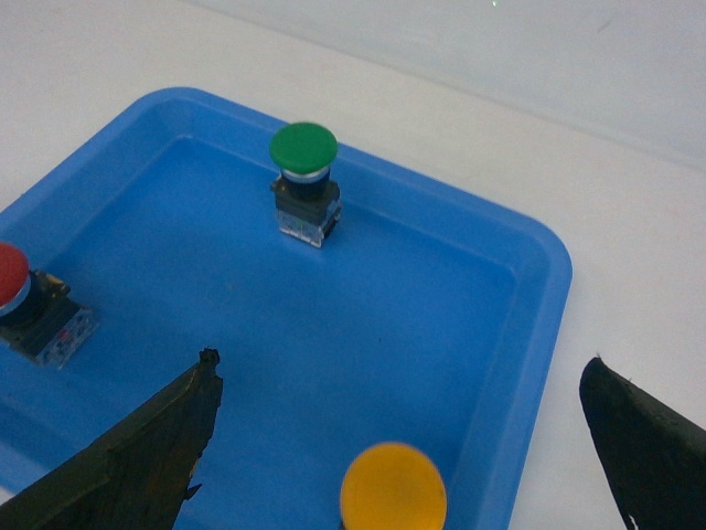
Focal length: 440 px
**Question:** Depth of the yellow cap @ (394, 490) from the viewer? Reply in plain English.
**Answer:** The yellow cap @ (394, 490) has a depth from the camera of 15.9 centimeters.

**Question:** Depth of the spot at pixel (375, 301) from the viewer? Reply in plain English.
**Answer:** The spot at pixel (375, 301) has a depth from the camera of 28.3 centimeters.

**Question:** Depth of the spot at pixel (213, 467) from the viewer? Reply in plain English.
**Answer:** The spot at pixel (213, 467) has a depth from the camera of 22.7 centimeters.

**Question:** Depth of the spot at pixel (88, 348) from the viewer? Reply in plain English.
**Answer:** The spot at pixel (88, 348) has a depth from the camera of 25.6 centimeters.

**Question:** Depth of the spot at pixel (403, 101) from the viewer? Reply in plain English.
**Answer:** The spot at pixel (403, 101) has a depth from the camera of 39.9 centimeters.

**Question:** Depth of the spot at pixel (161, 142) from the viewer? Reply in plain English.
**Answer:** The spot at pixel (161, 142) has a depth from the camera of 33.9 centimeters.

